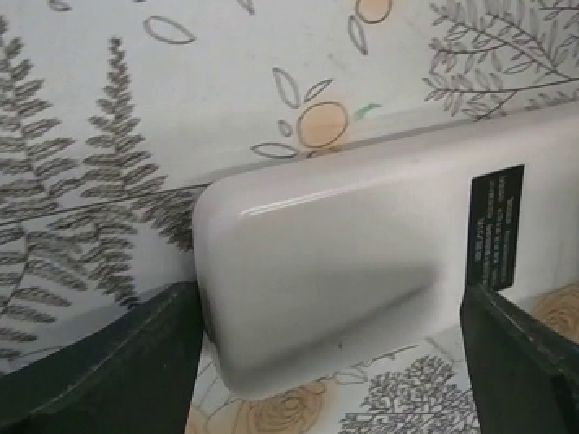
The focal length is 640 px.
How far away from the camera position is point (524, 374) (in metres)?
0.097

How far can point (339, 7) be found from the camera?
0.455ft

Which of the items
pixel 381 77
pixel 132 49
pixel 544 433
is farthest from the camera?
pixel 381 77

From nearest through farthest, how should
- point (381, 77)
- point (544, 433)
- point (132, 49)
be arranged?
point (544, 433), point (132, 49), point (381, 77)

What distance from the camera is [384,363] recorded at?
0.620 feet

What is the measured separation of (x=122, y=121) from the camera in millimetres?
130

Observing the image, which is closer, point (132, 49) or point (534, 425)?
point (534, 425)

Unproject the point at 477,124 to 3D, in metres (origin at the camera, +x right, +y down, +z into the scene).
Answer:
(0.048, -0.023, 0.159)

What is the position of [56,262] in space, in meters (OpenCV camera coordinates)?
(-0.048, 0.009, 0.136)

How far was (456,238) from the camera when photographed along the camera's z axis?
0.154 metres

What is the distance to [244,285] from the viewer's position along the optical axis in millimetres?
134

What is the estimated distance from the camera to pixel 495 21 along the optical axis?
0.157m

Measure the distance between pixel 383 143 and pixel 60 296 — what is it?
0.259 feet

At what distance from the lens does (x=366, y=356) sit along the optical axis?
0.158 meters

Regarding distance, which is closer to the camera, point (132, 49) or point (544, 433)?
point (544, 433)

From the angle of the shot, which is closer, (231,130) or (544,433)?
(544,433)

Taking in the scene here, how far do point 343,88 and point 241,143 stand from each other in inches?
1.07

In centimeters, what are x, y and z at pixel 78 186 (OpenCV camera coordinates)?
(-4.2, -0.6, 13.2)

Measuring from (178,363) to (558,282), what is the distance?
0.112 metres

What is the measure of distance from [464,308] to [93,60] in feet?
0.305

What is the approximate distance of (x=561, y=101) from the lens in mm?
177

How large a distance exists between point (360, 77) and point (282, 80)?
0.020 m

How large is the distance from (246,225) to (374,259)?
0.111 feet
